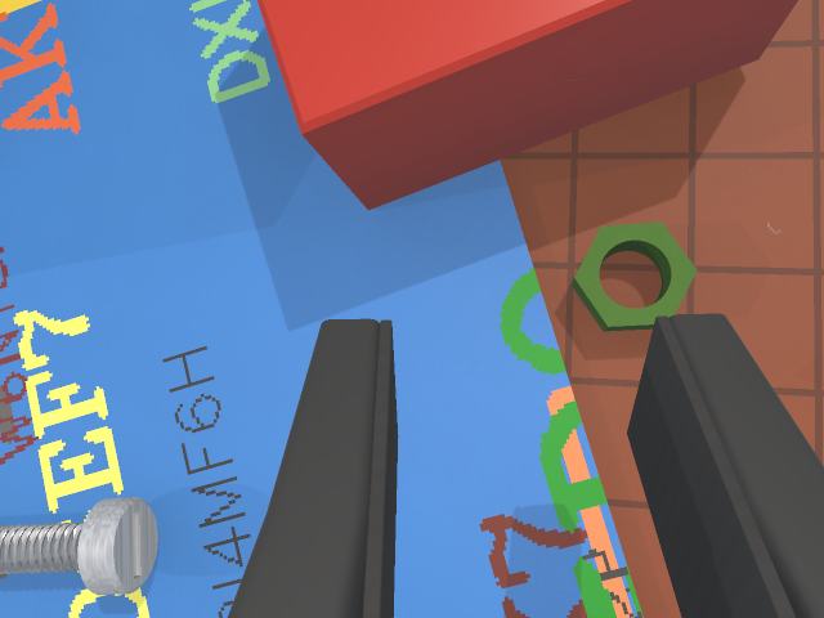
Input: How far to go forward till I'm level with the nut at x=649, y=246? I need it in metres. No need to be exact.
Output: 0.04 metres along the approach axis.
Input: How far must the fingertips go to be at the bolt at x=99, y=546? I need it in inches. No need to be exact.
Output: Distance is 3 inches.
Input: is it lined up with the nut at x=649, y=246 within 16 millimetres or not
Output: No
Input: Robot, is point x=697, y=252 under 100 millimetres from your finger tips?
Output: Yes
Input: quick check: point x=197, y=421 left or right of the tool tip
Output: Left!
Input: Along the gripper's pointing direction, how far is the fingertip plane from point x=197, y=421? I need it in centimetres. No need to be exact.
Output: Looks like 3 centimetres.
